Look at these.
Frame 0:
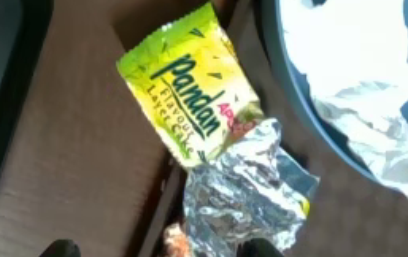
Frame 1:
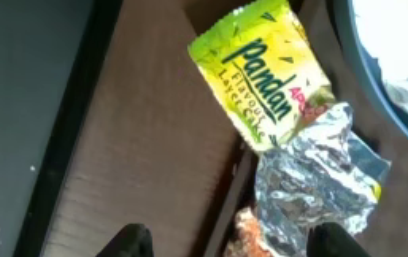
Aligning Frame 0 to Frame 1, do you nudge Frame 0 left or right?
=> right
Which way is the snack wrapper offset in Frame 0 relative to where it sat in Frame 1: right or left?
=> left
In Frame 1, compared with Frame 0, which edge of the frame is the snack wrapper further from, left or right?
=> left
